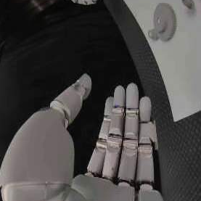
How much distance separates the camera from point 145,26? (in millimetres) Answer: 241
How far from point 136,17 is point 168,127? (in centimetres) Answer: 26.8
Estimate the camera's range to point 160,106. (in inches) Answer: 9.8
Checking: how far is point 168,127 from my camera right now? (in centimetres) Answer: 21.7
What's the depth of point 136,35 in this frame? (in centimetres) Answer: 32.4
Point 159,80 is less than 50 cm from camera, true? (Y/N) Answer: Y
